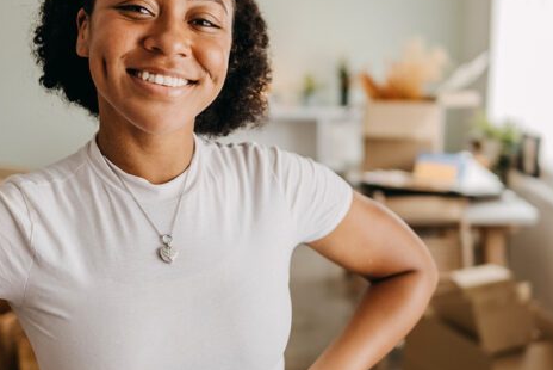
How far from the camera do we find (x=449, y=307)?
2737 millimetres

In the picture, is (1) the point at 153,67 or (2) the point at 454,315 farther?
(2) the point at 454,315

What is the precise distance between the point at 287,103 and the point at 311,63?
410mm

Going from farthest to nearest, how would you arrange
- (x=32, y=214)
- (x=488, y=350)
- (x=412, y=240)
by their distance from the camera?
(x=488, y=350)
(x=412, y=240)
(x=32, y=214)

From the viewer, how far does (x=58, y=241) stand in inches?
33.2

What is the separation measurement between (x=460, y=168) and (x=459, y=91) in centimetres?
253

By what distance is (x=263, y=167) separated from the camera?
0.98m

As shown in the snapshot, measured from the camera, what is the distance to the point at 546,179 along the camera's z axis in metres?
4.43

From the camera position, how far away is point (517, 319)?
2.59m

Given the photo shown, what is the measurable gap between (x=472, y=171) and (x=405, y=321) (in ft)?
9.75

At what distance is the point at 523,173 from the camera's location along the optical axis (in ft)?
15.4

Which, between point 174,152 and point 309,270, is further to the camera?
point 309,270

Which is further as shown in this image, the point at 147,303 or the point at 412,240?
the point at 412,240

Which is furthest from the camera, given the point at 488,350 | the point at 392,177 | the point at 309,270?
the point at 309,270

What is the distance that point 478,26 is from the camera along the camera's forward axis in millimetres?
6091

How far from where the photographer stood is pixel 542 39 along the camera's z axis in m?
4.59

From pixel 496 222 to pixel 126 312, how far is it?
2.98 metres

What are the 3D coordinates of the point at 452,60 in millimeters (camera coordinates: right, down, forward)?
(1508, -1058, 6514)

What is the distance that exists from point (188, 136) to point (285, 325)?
27cm

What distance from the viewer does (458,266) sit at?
11.7ft

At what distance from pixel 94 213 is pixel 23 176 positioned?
0.31 ft

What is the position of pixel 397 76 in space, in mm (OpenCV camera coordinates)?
(618, -544, 3879)

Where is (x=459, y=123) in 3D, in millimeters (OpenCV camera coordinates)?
(1550, -514, 6400)
